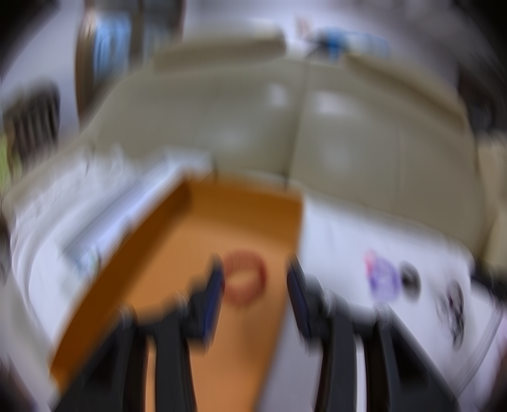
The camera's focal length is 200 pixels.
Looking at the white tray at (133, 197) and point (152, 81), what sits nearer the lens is the white tray at (133, 197).
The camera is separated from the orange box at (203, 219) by 30.9 centimeters.
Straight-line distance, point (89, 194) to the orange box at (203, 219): 31.9 centimeters.
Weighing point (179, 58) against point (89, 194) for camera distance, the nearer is point (89, 194).
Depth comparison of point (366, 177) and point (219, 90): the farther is point (219, 90).
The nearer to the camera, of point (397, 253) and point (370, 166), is point (397, 253).
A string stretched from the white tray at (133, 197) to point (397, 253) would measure 53.2 centimeters.
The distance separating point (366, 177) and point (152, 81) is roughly 78.3 centimeters.
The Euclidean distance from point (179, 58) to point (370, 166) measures 71.1 centimeters.
